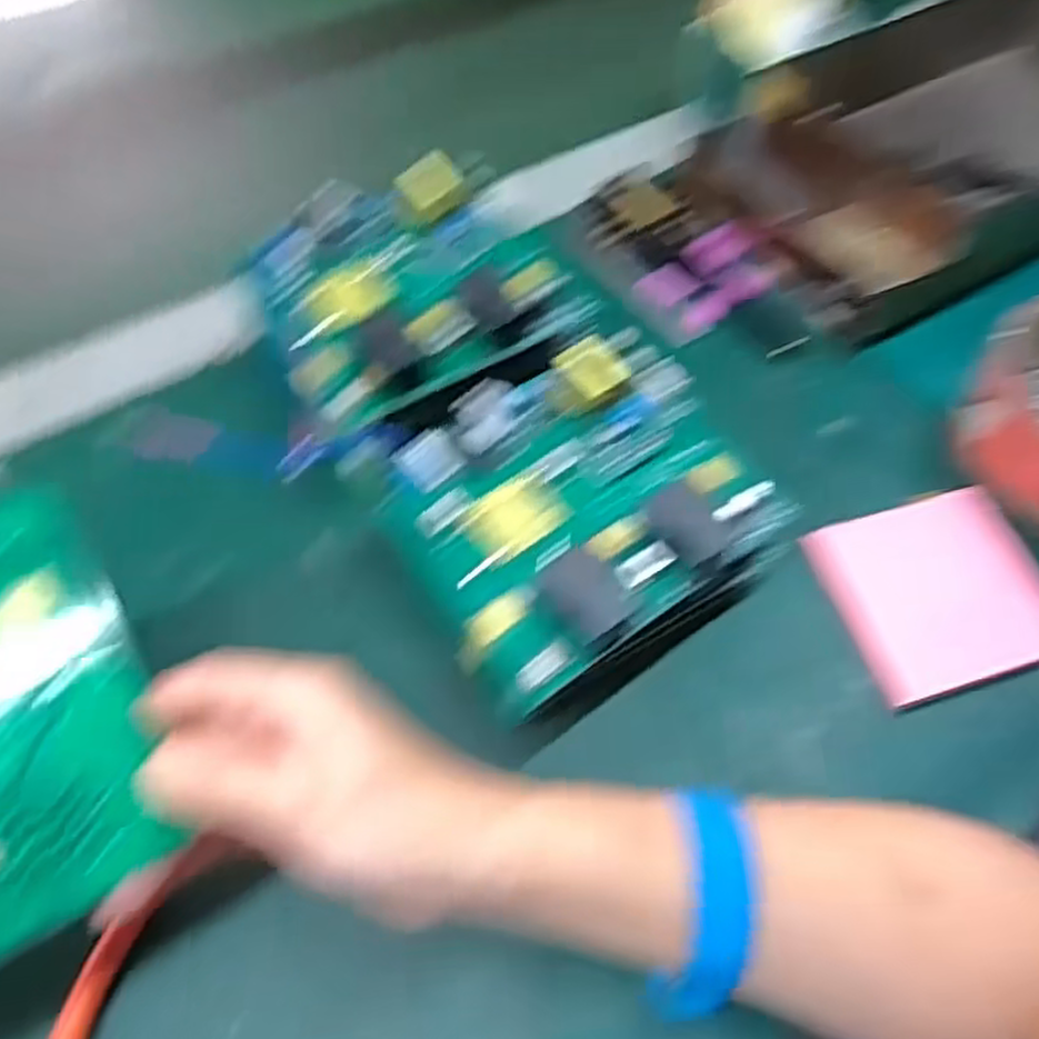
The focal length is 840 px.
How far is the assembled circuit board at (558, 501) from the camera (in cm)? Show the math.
Endpoints: (474, 673), (770, 479)
Physical span ≈ 13.7 cm
Span in the image = √((770 - 474)² + (673 - 479)²) = 354 px
Depth = focal length · physical span / span in the image = 840 · 13.7 / 354 = 32.5 cm
